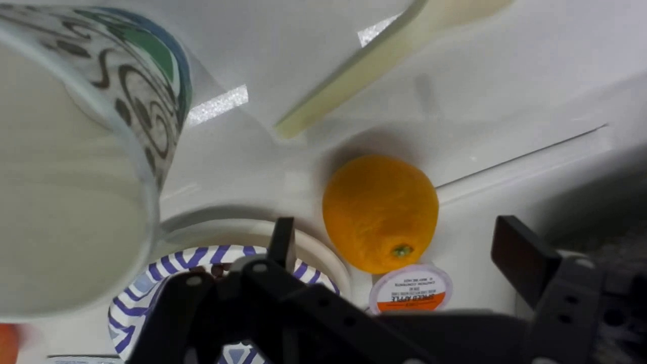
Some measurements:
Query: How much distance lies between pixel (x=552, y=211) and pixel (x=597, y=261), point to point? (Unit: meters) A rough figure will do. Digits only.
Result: 0.05
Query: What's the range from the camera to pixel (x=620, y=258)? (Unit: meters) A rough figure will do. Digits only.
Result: 0.20
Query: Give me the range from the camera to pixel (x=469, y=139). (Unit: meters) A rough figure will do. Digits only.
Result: 0.22
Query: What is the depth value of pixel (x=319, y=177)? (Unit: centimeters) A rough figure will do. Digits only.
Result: 22
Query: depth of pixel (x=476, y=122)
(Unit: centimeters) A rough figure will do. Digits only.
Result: 21
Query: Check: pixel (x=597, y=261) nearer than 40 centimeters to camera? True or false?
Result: True.
